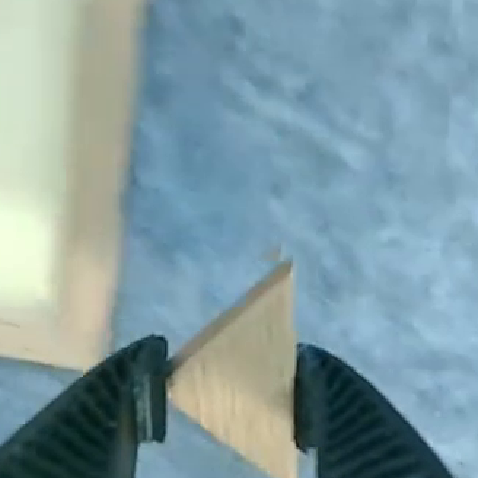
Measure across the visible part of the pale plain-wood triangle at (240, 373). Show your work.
Actual span ~ 2.2 cm
Opposite edges: (169, 375), (294, 373)
Span in the image = sqrt((294 - 169)**2 + (375 - 373)**2) = 125 px
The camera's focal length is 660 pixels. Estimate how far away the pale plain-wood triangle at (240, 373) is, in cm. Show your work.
Distance = focal length * actual span / span in the image = 660 * 2.2 / 125 = 11.6 cm
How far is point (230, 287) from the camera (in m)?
0.152
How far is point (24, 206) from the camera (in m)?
0.144
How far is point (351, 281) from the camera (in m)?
0.150
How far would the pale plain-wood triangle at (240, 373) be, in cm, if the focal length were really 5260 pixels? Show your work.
Distance = focal length * actual span / span in the image = 5260 * 2.2 / 125 = 92.6 cm
